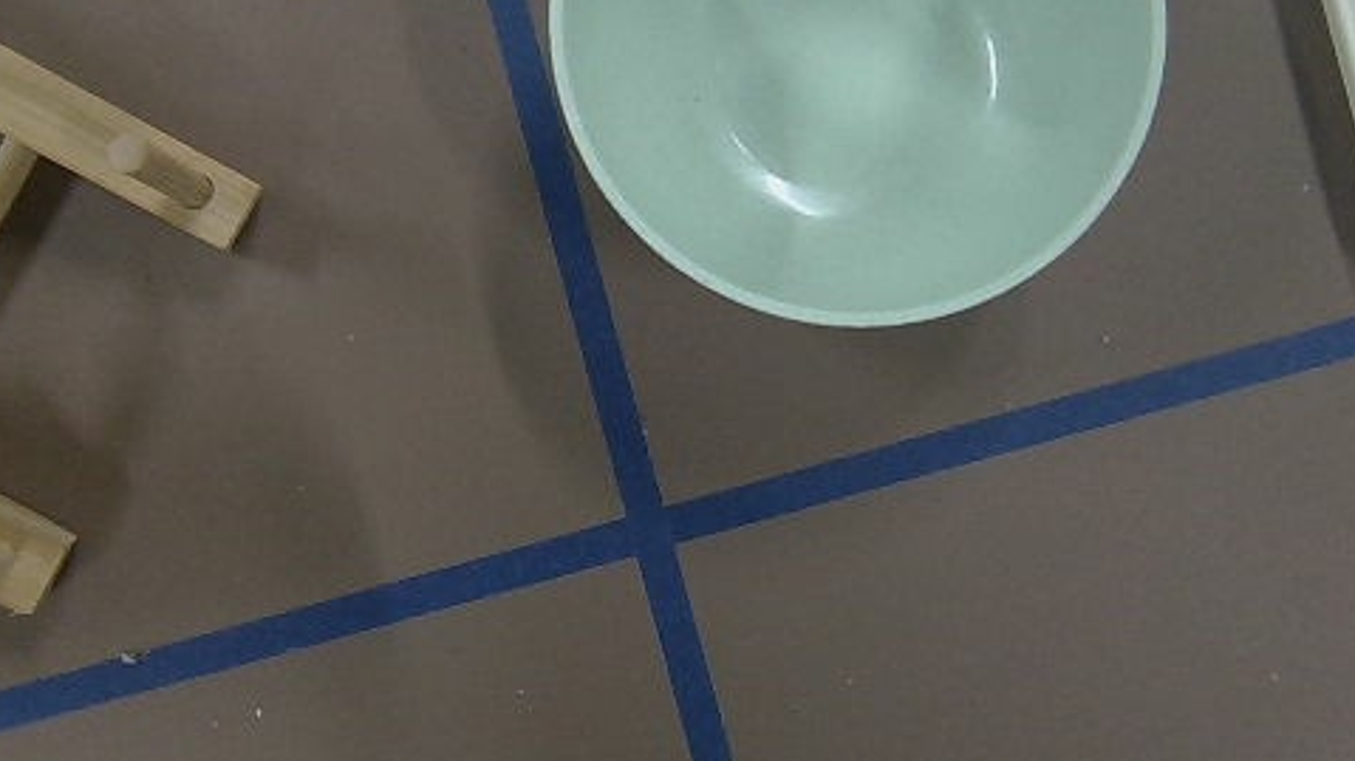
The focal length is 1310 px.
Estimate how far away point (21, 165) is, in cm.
33.5
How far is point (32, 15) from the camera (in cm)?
34.4
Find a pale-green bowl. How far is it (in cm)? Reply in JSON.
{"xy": [858, 4], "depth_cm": 33.0}
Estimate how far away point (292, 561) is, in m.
0.337
